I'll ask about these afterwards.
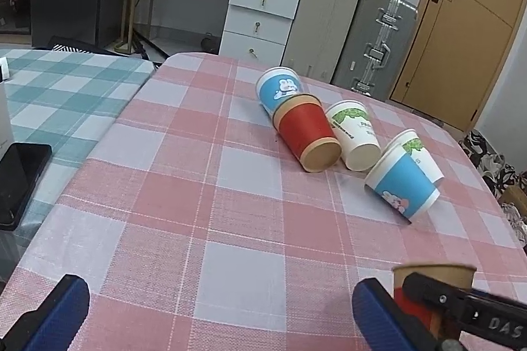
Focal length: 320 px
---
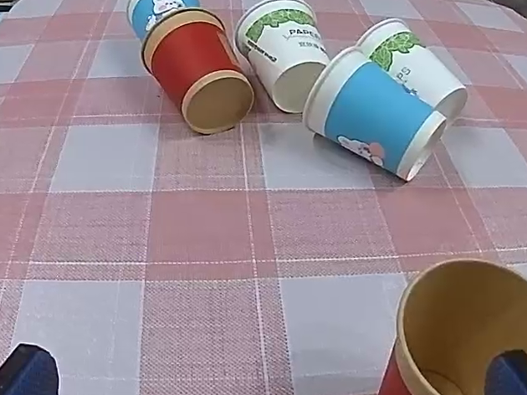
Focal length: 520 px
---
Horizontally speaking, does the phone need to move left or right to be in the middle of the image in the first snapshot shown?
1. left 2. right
2
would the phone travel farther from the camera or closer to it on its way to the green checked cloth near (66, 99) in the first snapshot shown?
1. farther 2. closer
1
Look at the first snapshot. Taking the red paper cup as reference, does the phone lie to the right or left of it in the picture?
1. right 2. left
2
